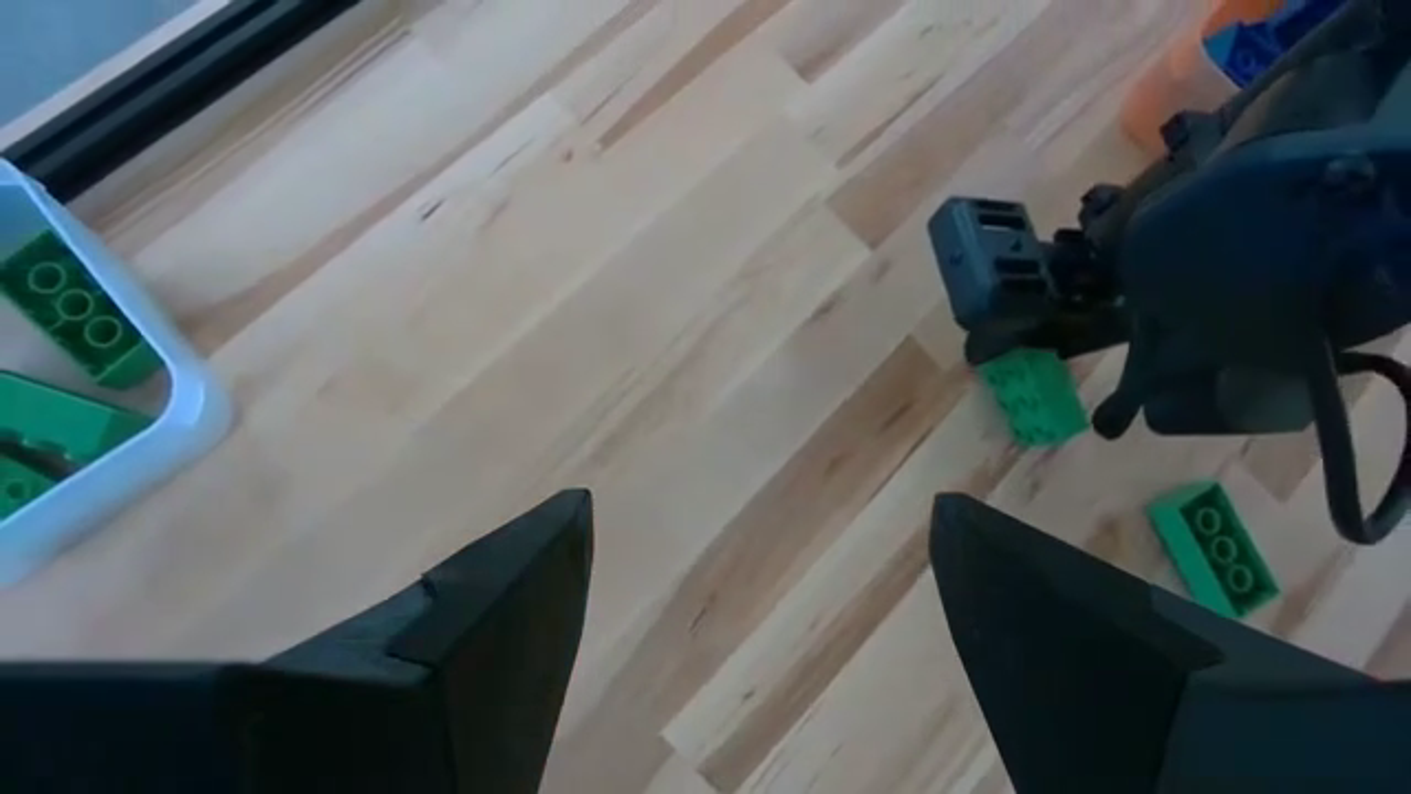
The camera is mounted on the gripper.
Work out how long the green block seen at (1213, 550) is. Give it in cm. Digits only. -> 7.1
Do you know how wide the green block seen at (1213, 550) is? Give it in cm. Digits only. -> 3.9
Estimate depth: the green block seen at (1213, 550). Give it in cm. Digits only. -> 36.6
